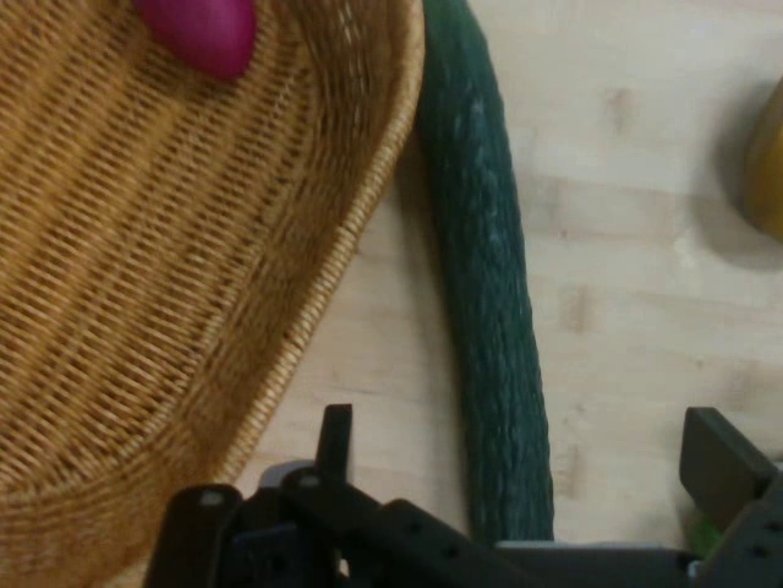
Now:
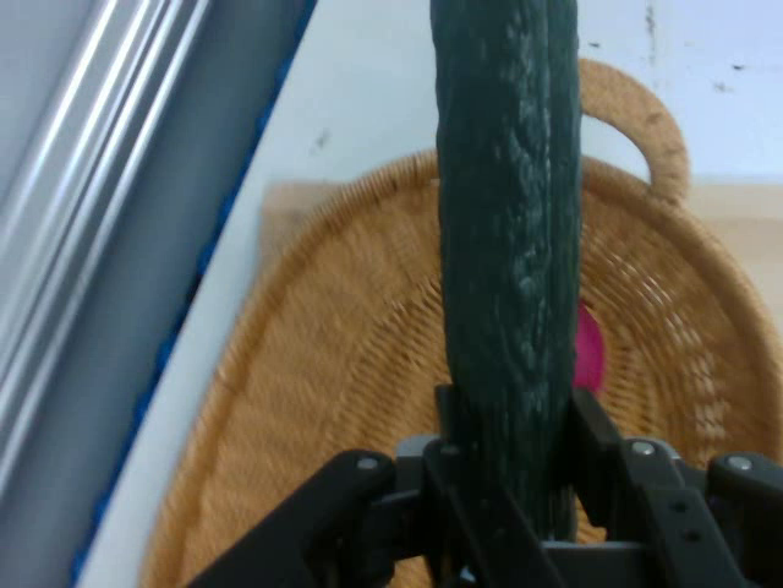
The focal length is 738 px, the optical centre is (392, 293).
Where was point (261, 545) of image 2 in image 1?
on the gripper
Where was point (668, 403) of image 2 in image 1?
[330, 109]
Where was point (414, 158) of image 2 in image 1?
out of view
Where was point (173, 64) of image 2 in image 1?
out of view
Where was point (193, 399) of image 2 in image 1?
out of view
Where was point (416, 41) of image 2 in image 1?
out of view
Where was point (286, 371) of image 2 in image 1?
out of view
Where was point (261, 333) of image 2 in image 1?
out of view
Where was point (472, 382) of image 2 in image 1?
moved
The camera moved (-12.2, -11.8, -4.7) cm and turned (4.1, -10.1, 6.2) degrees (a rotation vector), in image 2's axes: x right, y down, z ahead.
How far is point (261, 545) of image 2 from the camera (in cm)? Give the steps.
In image 1: it moves with the camera, so can't triangulate
Depth by eye ≈ 10.7 cm
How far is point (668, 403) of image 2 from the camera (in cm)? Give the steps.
In image 1: (330, 109)
Lens distortion: small
Without the rotation = (330, 109) rotated by (-4.1, 10.1, -6.2) degrees = (444, 165)
Disparity in y = 165 − 403 = -238 px
Pixels from centre = 165 − 293 = -128 px
Depth = (focal length × move down − pixels from centre × move ahead) / disparity = (738 × (-11.8) − (-128) × (-4.7)) / (-238) = (-8708.4 − 601.6) / (-238) = -9310 / (-238) = 39.1 cm
